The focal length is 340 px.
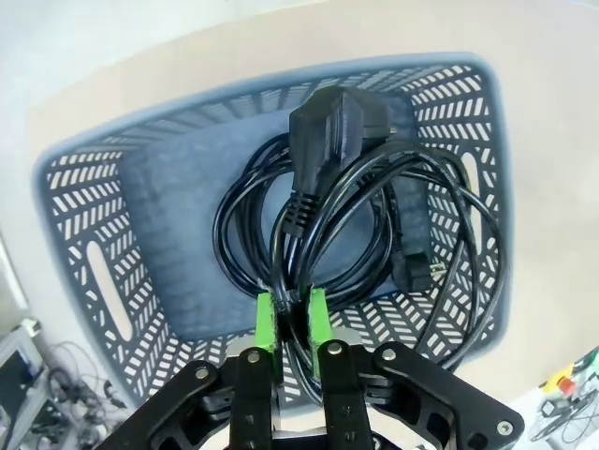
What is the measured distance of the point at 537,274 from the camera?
1.233 ft

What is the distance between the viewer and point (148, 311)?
0.289 meters

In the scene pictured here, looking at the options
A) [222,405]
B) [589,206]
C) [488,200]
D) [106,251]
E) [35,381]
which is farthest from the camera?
[35,381]

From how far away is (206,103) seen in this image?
0.572 feet

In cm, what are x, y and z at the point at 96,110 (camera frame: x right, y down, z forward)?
(-19.7, -11.6, 27.2)

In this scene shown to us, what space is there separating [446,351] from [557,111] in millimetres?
326

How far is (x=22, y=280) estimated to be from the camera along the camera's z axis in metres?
1.177

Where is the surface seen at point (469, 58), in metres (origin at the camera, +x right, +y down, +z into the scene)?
(0.104, -0.107, 0.175)

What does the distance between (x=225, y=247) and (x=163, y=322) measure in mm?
106

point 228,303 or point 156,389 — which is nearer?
point 156,389

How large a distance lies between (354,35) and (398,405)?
0.301m

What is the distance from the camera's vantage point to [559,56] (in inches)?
11.79

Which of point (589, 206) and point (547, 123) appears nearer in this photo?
point (547, 123)

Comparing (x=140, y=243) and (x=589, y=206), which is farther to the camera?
(x=589, y=206)

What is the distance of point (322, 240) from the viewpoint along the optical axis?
13.8cm

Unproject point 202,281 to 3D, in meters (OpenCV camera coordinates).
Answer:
(-0.098, 0.051, 0.323)

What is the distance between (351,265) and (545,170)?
27.2 cm

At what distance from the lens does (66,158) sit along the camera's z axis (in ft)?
0.615

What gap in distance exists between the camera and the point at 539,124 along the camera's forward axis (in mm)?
320

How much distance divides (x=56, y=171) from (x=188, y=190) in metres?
0.130

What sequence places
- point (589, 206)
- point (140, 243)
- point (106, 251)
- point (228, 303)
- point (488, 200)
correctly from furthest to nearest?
point (589, 206)
point (228, 303)
point (140, 243)
point (106, 251)
point (488, 200)

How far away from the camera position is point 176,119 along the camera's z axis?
19.7 centimetres

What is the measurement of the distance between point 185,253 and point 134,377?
0.128m
